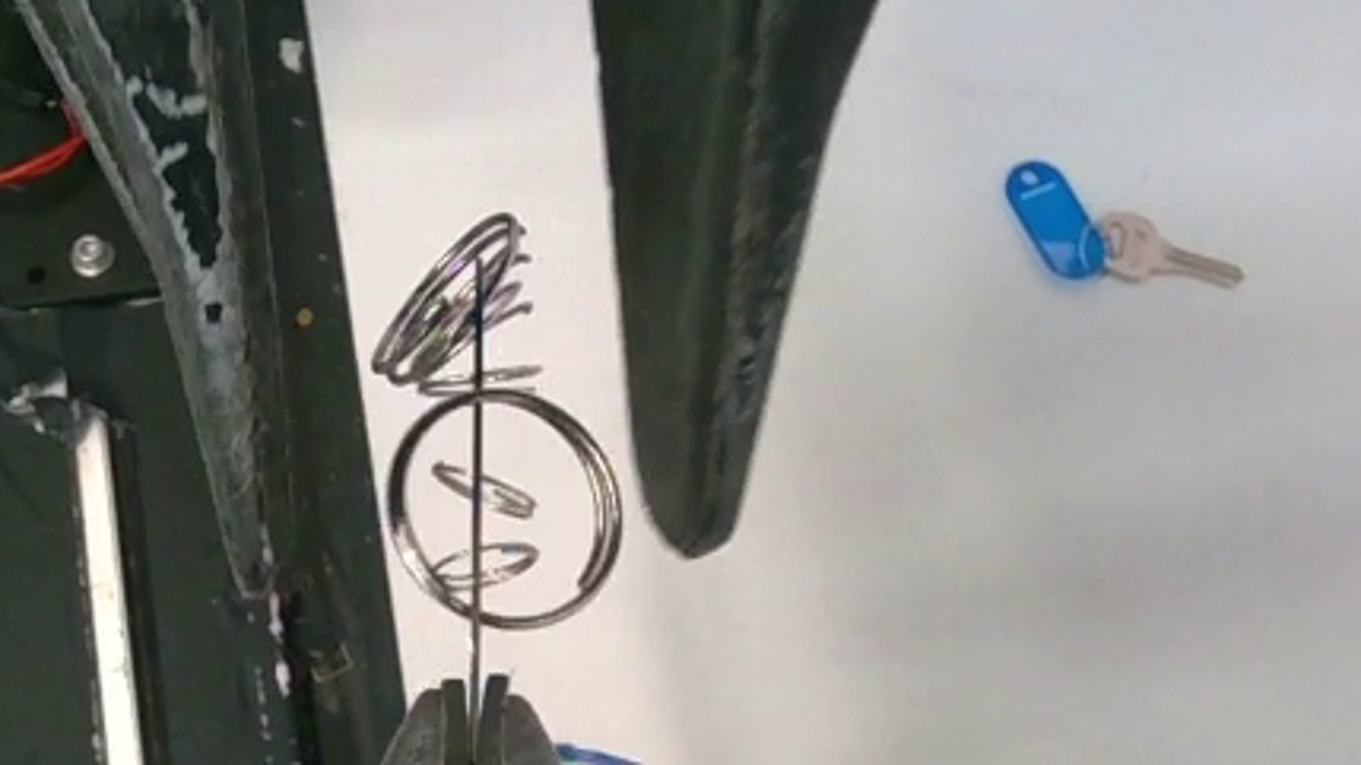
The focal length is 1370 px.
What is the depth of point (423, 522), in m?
0.453
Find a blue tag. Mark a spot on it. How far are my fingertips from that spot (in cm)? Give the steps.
Where the fingertips would meet: pixel (472, 718), depth ≈ 14.9 cm
Blue tag: pixel (1051, 211), depth ≈ 48.1 cm
Ahead = object depth - fingertip depth = 48.1 - 14.9 = 33.2 cm
Right of the fingertips ≈ 20.1 cm
Down from the fingertips ≈ -14.1 cm
Total distance = √(ahead² + right² + down²) = √(33.2² + 20.1² + (-14.1)²) = 41.3 cm
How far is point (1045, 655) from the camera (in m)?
0.451
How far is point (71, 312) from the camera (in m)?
0.457
